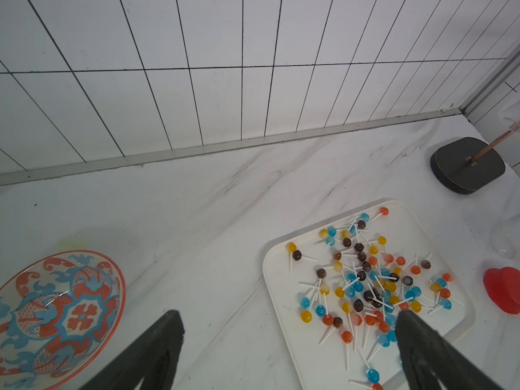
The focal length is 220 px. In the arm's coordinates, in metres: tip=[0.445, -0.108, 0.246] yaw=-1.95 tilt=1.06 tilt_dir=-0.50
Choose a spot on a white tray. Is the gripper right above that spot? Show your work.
White tray: at (318, 360)
Spot straight below the gripper: (249, 339)
Offset right in the image ≈ 0.088 m
Offset up in the image ≈ -0.022 m
Image right, in the arm's axes = (cos(yaw), sin(yaw)) = (cos(-1.95), sin(-1.95)) = (-0.370, -0.929)
Image up, in the arm's axes = (-sin(yaw), cos(yaw)) = (0.929, -0.370)
Move = offset right × image right + offset up × image up = 0.088 × (-0.370, -0.929) + (-0.022) × (0.929, -0.370) = (-0.053, -0.074) m
New position = tip + move = (0.445, -0.108) + (-0.053, -0.074) = (0.392, -0.182) m
Distance to move = √((-0.053)² + (-0.074)²) = 0.091 m
Lined up (within 0.02 m)? 0.091 ≥ 0.02, so no
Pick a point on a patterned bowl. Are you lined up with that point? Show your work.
Patterned bowl: at (47, 322)
Spot straight below the gripper: (249, 339)
Offset right in the image ≈ -0.221 m
Offset up in the image ≈ 0.013 m
Image right, in the arm's axes = (cos(yaw), sin(yaw)) = (cos(-1.95), sin(-1.95)) = (-0.370, -0.929)
Image up, in the arm's axes = (-sin(yaw), cos(yaw)) = (0.929, -0.370)
Move = offset right × image right + offset up × image up = -0.221 × (-0.370, -0.929) + 0.013 × (0.929, -0.370) = (0.094, 0.200) m
New position = tip + move = (0.445, -0.108) + (0.094, 0.200) = (0.539, 0.092) m
Distance to move = √(0.094² + 0.200²) = 0.221 m
Lined up (within 0.02 m)? 0.221 ≥ 0.02, so no
